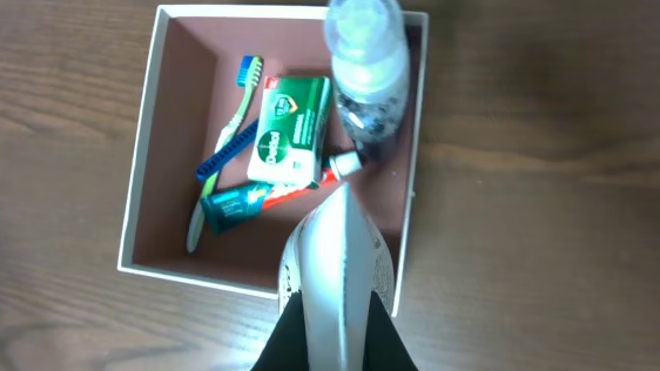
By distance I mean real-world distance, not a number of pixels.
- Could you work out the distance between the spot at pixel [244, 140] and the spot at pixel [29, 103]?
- 254 mm.
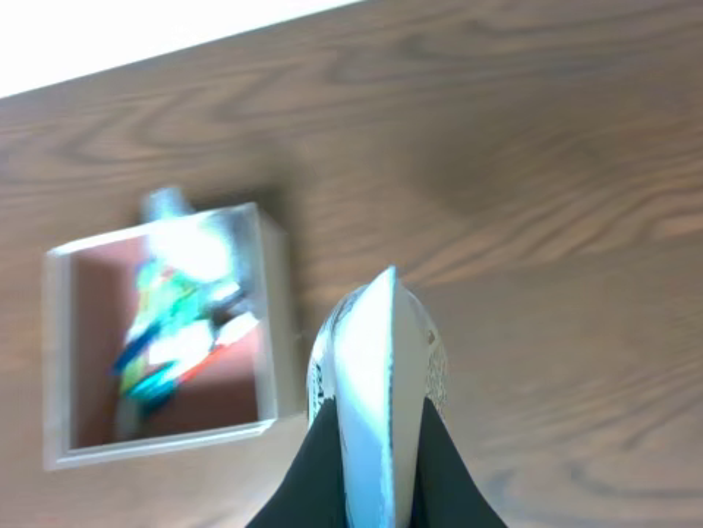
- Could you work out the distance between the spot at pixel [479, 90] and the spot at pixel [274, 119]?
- 229 mm.
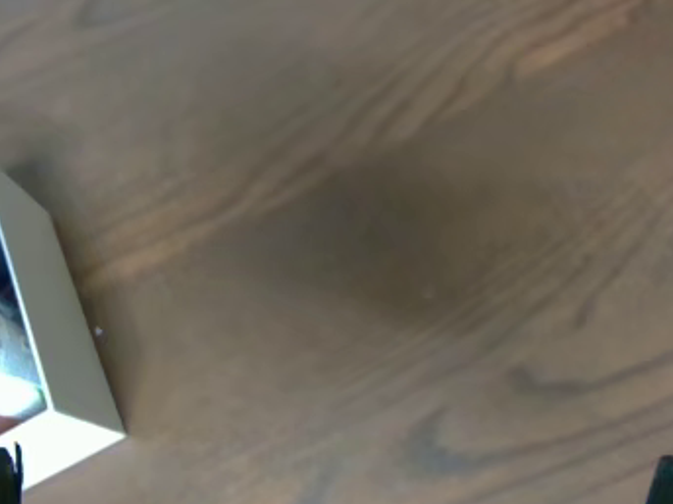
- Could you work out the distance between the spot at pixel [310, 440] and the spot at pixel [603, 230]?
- 233 mm.
